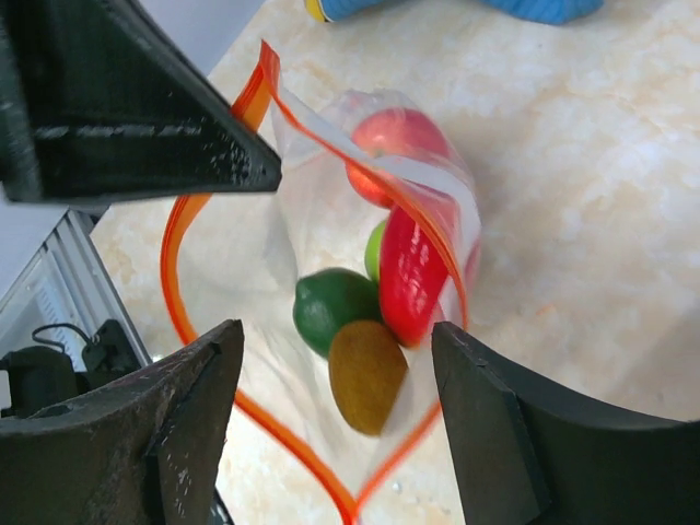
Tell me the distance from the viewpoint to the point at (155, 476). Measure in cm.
7.8
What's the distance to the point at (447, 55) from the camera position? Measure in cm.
40.1
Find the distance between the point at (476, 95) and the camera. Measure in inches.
15.0
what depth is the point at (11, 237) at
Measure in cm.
62.1
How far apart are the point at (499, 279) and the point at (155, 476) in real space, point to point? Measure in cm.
31.3
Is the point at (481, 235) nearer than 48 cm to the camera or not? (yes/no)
Yes.
